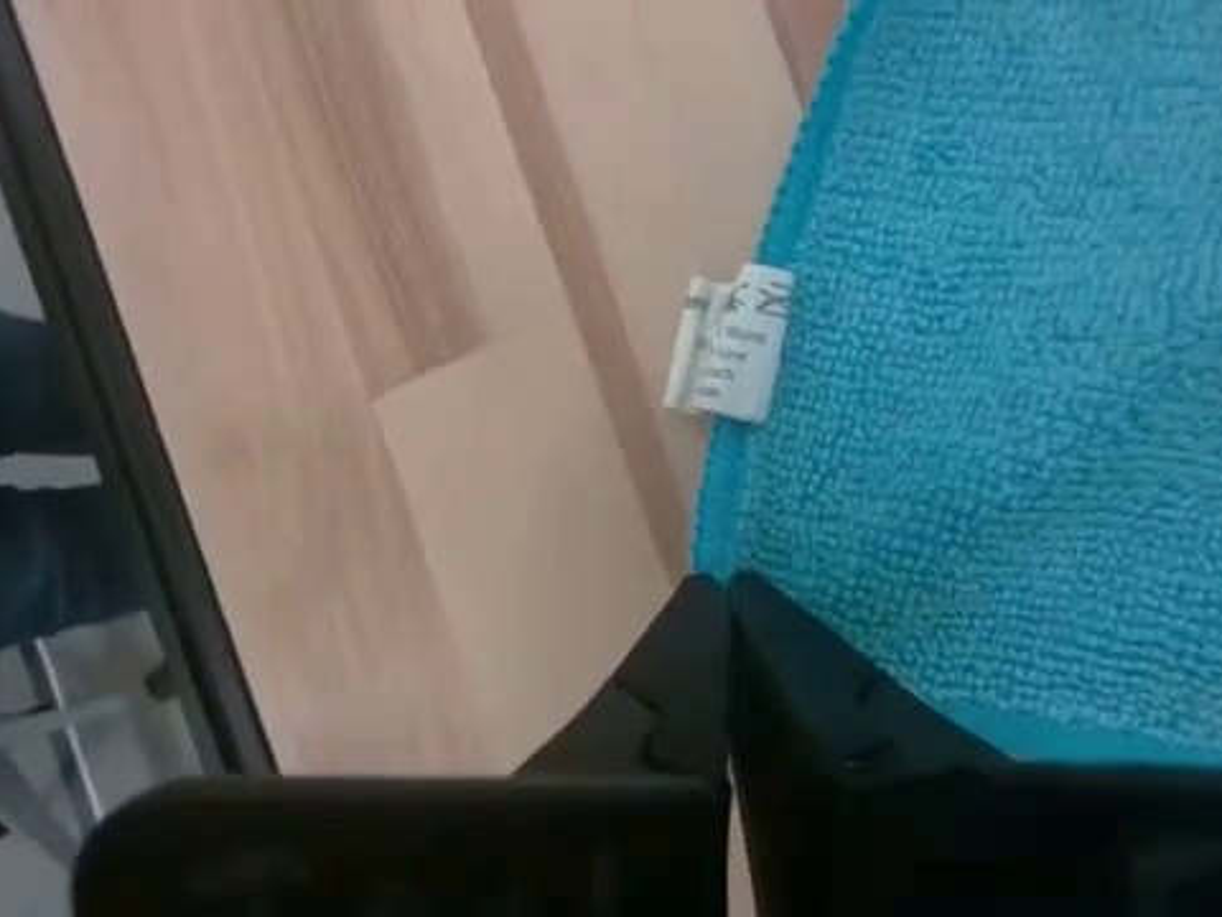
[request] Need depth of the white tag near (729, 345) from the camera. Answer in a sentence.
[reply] The estimated depth of the white tag near (729, 345) from the camera is 0.117m.
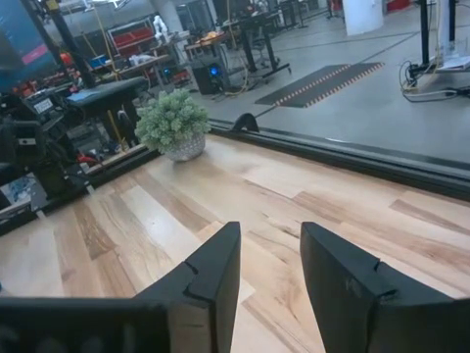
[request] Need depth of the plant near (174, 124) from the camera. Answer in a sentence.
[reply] The estimated depth of the plant near (174, 124) from the camera is 0.614m.
